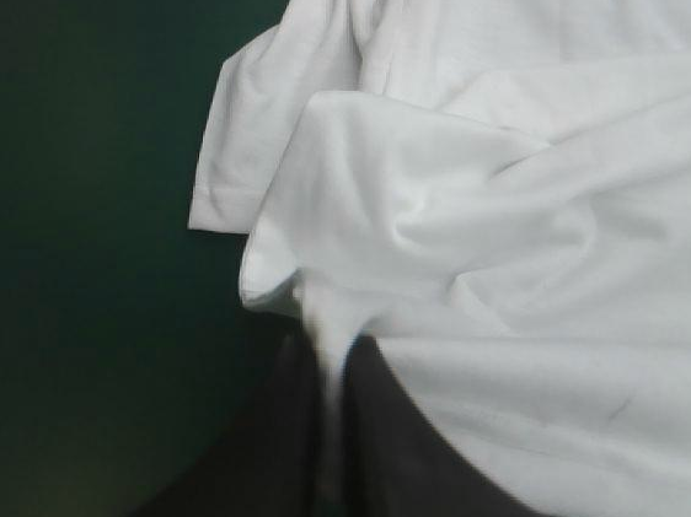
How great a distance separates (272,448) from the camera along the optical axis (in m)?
0.08

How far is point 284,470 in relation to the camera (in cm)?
7.4

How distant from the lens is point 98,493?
24.4 centimetres

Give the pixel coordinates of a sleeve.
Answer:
(247, 140)

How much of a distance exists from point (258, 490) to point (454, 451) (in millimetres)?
25

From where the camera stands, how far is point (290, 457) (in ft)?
0.26

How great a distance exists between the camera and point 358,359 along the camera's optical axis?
10.5 centimetres

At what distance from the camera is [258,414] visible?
8.8 cm

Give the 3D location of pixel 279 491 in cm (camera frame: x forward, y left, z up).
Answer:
(6.9, 0.7, -2.6)

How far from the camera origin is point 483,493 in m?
0.07

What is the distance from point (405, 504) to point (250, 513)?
0.02 meters

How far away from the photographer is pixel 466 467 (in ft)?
0.25

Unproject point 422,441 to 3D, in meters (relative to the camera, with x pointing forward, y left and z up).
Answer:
(0.082, -0.010, -0.024)
